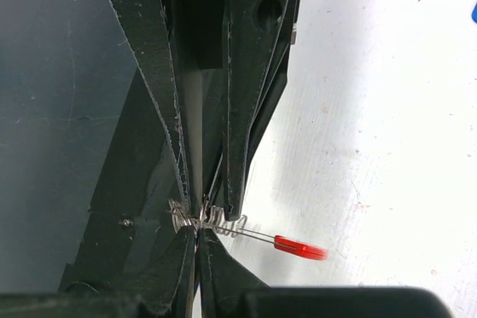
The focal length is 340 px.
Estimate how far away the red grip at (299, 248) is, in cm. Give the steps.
Physical size ≈ 5.0 cm
Endpoints: (274, 241), (327, 257)
Size in the image = √((327 - 274)² + (257 - 241)²) = 55 px
Distance from the camera = focal length · physical size / size in the image = 340 · 5.0 / 55 = 30.9 cm
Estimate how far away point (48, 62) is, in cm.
45.8
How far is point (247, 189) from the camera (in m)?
0.34
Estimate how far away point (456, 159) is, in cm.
28.9
